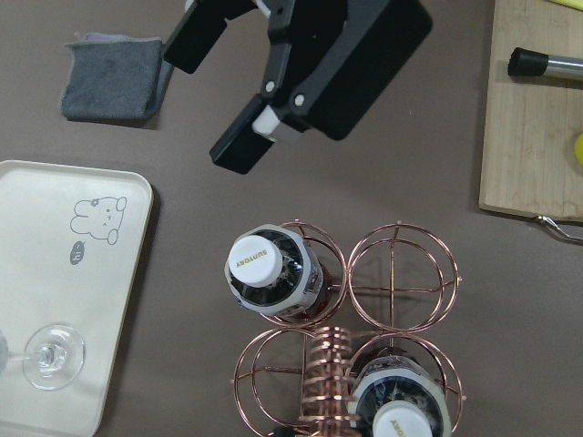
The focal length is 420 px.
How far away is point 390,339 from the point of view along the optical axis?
44.1 centimetres

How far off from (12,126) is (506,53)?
2.110 feet

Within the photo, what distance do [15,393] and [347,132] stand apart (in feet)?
1.60

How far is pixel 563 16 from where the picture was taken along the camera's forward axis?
539mm

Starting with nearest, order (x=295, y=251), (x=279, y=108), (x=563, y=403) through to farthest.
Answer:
(x=279, y=108), (x=295, y=251), (x=563, y=403)

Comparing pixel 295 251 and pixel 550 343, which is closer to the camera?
pixel 295 251

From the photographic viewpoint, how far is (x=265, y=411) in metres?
0.43

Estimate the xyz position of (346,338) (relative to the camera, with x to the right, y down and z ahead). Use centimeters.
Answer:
(4.7, 10.1, 36.6)

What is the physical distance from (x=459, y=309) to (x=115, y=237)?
398 millimetres

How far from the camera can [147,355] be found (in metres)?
0.46

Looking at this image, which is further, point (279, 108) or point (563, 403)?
point (563, 403)

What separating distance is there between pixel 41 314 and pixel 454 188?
1.621ft

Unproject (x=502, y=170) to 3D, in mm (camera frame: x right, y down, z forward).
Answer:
(241, -58, 485)

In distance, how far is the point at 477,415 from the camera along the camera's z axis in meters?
0.42

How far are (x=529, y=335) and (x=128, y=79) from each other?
1.848 feet

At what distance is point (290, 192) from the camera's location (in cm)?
50.4

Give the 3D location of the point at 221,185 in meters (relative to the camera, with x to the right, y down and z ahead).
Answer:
(-0.085, -0.043, 0.512)

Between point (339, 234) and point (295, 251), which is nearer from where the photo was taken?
point (295, 251)

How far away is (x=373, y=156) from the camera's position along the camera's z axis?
509mm

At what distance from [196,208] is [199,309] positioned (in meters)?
0.12

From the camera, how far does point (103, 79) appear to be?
0.56m

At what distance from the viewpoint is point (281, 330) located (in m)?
0.45

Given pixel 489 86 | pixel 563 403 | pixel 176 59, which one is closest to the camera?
pixel 176 59
